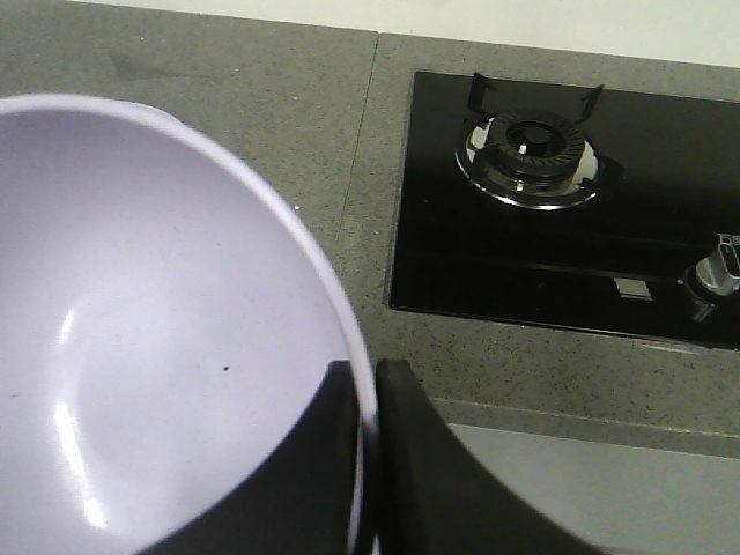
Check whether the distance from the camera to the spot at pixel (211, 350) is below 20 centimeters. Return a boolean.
true

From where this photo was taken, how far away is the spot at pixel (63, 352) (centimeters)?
11.9 centimeters

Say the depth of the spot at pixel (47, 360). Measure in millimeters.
127 millimeters

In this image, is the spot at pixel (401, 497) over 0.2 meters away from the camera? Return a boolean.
false

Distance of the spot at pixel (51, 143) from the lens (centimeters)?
10.9 centimeters

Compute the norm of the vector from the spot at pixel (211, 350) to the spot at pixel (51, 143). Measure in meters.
0.050 meters

